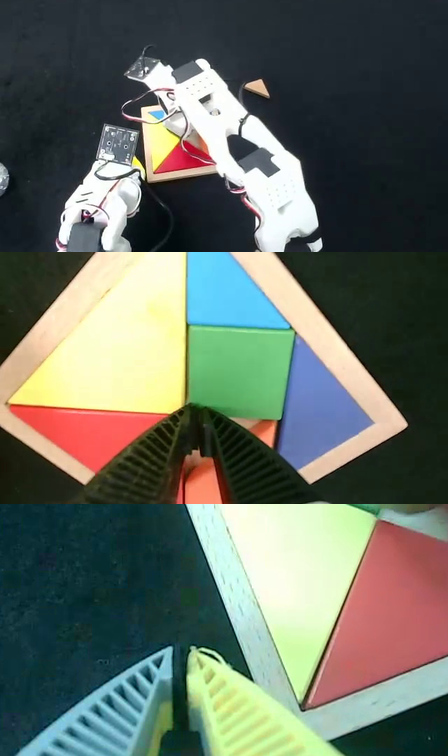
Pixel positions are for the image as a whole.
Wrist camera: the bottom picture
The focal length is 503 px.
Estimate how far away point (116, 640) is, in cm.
17.0
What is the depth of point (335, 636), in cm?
16.5
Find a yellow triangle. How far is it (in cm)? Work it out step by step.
Pixel: (294, 565)
Edges: (248, 580), (374, 527)
Size in the image = √((374 − 248)² + (580 − 527)²) = 137 px
Physical size ≈ 4.8 cm
Depth = focal length × physical size / size in the image = 503 × 4.8 / 137 = 17.6 cm
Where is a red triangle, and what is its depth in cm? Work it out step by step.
Pixel: (438, 611)
Edges: (390, 524), (442, 657)
Size in the image = √((442 − 390)² + (657 − 524)²) = 143 px
Physical size ≈ 4.8 cm
Depth = focal length × physical size / size in the image = 503 × 4.8 / 143 = 16.9 cm
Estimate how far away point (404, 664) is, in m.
0.160
